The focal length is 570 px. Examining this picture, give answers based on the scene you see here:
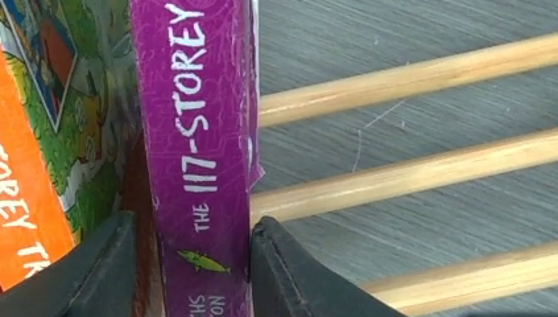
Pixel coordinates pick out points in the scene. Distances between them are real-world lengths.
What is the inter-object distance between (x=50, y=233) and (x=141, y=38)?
50 mm

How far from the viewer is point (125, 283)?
12.8cm

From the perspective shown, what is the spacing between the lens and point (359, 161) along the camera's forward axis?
0.312 metres

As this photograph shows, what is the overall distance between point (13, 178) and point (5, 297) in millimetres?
38

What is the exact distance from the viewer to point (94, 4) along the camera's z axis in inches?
6.60

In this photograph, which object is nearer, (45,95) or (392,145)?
(45,95)

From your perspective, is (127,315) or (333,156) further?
(333,156)

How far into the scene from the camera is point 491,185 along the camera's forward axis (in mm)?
313

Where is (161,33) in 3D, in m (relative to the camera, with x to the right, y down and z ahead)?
(-0.023, -0.024, 0.108)

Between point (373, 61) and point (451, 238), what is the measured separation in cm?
10.3

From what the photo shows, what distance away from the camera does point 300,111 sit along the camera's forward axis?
27.5 cm

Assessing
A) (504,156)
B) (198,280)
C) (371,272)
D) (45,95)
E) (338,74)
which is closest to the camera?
(45,95)

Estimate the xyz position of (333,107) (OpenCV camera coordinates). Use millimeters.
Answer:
(25, -24, 277)

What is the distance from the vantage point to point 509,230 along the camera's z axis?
30.8 cm

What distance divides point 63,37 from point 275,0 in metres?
0.212

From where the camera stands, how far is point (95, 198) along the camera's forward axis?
0.475 ft

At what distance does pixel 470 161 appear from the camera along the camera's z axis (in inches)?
10.71

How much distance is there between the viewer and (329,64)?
0.325m

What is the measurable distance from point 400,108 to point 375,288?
5.32 inches

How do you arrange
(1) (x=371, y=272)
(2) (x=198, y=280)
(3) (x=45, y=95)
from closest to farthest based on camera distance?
(3) (x=45, y=95) < (2) (x=198, y=280) < (1) (x=371, y=272)

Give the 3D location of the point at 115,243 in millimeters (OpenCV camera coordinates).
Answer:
(-35, 18, 117)

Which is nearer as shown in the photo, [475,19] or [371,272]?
[371,272]

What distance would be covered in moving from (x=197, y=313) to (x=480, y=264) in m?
0.115
